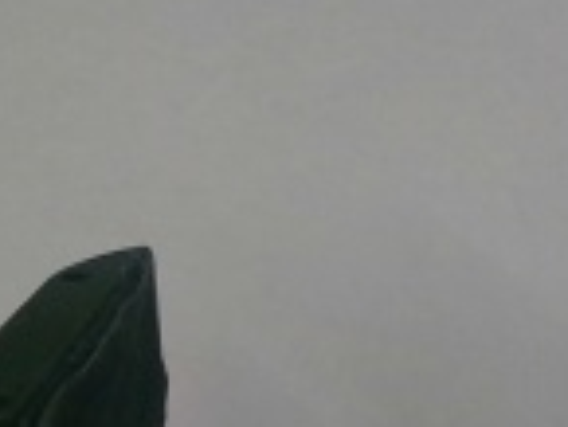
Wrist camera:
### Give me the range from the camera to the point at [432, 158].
Roughly 18.5cm.

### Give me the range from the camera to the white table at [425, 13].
Roughly 22.2cm.

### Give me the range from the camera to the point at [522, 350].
Roughly 14.9cm.

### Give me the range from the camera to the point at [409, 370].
Roughly 14.9cm.

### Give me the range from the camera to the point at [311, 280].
Roughly 16.4cm.

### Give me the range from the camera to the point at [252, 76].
Roughly 20.8cm.

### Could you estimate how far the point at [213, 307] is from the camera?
Its depth is about 16.2cm.

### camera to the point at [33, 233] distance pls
It's 17.8cm away.

